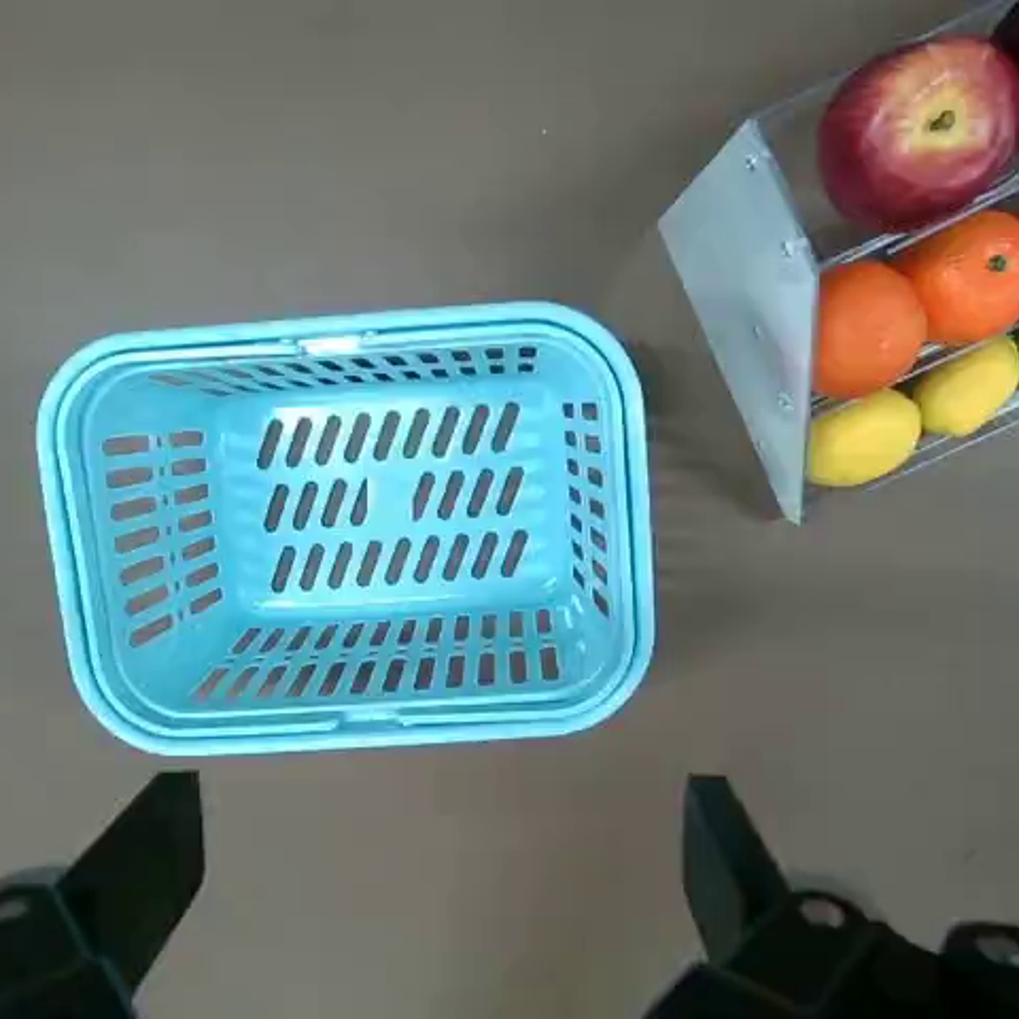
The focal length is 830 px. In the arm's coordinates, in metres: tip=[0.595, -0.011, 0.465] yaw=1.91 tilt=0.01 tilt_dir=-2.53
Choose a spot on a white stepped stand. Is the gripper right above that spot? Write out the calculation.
White stepped stand: at (731, 296)
Going straight down, the gripper lands at: (493, 517)
Error right in the picture ≈ 0.147 m
Error up in the picture ≈ 0.146 m
Picture right, in the arm's axes = (cos(yaw), sin(yaw)) = (cos(1.91), sin(1.91)) = (-0.333, 0.943)
Picture up, in the arm's axes = (-sin(yaw), cos(yaw)) = (-0.943, -0.333)
Move = error right * picture right + error up * picture up = 0.147 * (-0.333, 0.943) + 0.146 * (-0.943, -0.333) = (-0.187, 0.090) m
Goal = tip + move = (0.595, -0.011) + (-0.187, 0.090) = (0.408, 0.079) m
Length of the move = sqrt((-0.187)^2 + 0.090^2) = 0.208 m
Lined up (within 0.02 m)? 0.208 >= 0.02, so no
